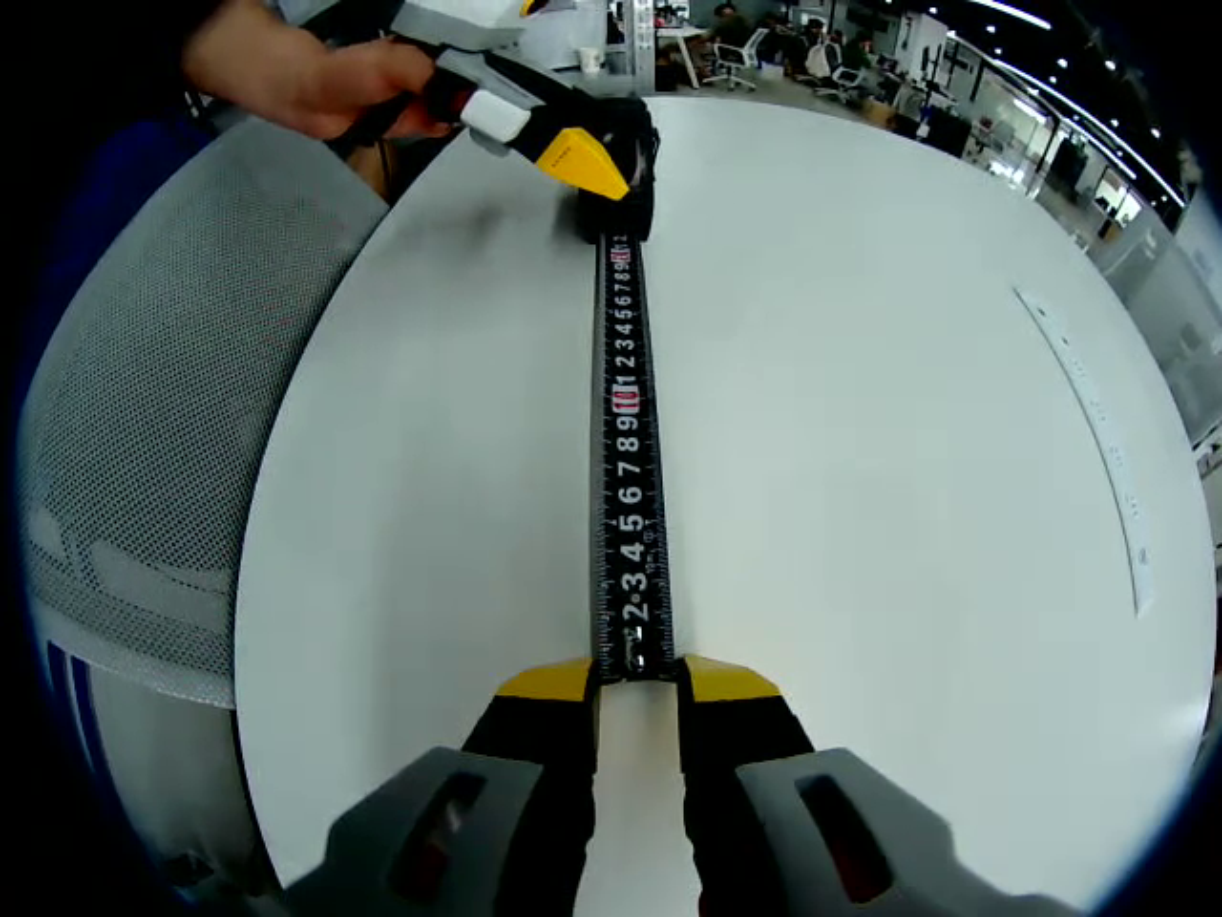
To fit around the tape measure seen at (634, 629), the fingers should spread 2 centimetres.
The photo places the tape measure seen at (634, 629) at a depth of 12 centimetres.
